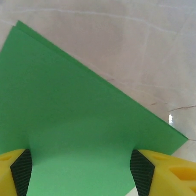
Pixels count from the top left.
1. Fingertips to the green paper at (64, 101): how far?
1.3 inches
